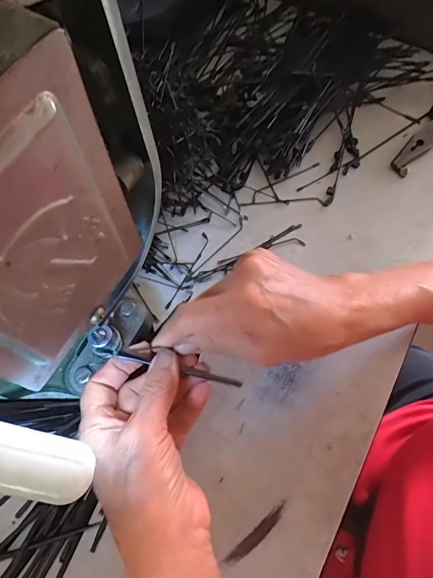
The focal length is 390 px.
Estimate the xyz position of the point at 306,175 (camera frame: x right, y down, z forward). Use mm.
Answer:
(95, -119, 414)

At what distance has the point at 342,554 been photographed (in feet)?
1.108

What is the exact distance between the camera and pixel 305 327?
0.783ft

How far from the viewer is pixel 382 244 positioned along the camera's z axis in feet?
1.255

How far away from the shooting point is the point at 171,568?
0.613 feet

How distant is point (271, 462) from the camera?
30.5 centimetres

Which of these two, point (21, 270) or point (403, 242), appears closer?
point (21, 270)

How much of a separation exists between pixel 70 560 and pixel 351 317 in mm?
261

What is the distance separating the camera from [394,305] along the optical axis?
26.0cm

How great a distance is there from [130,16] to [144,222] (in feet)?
1.043

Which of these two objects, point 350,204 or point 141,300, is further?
point 350,204

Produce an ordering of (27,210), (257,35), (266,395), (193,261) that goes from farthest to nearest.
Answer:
(257,35) > (193,261) > (266,395) > (27,210)

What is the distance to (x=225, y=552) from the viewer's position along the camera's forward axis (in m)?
0.279

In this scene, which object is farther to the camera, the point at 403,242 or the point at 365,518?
the point at 403,242

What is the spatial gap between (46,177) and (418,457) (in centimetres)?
32.4

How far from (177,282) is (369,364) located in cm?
18.3

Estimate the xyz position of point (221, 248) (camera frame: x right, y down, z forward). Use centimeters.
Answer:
(0.5, -3.9, 38.0)

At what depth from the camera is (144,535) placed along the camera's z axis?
190mm

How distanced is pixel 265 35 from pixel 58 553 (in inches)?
21.17

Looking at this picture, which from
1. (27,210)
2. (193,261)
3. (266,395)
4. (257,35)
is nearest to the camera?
(27,210)

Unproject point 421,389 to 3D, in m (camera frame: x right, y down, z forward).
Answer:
(0.251, 0.123, 0.473)

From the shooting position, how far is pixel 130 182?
0.210 meters
